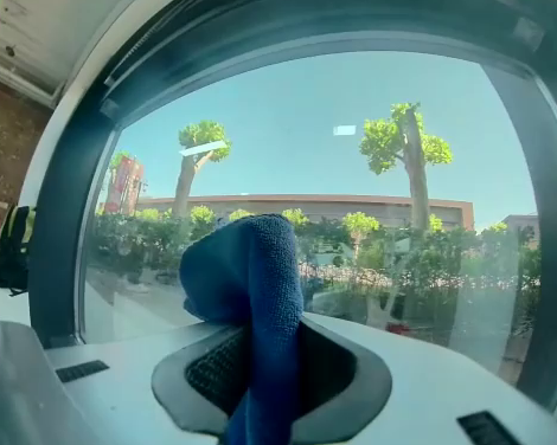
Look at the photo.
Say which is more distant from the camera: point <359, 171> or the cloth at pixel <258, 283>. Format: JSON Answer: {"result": "point <359, 171>"}
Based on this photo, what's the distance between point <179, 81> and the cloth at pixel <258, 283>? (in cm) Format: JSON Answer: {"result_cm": 36.7}
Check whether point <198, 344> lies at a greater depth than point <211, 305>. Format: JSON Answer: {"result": false}
